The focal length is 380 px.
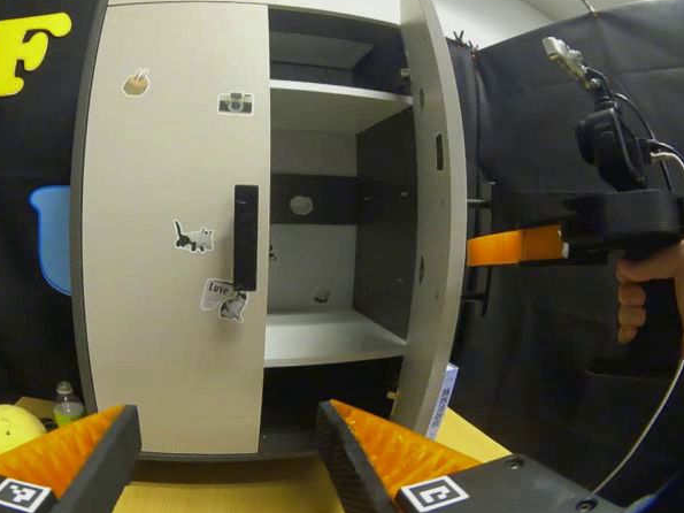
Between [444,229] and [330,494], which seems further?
[330,494]

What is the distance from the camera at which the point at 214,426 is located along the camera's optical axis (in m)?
0.493

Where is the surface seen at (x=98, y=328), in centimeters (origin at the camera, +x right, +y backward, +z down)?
(-32.3, -41.2, 12.0)

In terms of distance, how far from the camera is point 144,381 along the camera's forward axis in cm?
44.5

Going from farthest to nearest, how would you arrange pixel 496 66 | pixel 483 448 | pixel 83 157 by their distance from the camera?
pixel 496 66
pixel 483 448
pixel 83 157

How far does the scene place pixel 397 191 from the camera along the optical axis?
0.650 m

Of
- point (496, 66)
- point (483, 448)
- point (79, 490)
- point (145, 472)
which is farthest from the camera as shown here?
point (496, 66)

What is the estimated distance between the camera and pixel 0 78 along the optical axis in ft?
1.745

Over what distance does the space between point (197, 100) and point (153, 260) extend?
25.5cm

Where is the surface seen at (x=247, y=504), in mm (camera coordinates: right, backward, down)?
(-125, -529, 529)

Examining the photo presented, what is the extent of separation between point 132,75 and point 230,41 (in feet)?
0.502

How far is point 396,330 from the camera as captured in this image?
0.668m

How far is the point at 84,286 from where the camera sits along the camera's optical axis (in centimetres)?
39.8

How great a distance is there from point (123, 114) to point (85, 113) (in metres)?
0.056

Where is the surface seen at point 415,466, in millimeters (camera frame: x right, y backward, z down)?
(31, -105, 78)

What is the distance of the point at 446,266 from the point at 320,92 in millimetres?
341

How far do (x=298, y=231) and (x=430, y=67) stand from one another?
49.9cm

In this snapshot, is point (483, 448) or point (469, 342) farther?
point (469, 342)

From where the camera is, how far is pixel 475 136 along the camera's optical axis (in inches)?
47.68

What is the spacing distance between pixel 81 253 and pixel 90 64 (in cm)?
31.3

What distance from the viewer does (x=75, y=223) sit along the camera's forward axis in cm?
38.2

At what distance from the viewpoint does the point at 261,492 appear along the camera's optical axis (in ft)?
1.860

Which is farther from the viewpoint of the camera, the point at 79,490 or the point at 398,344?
the point at 398,344
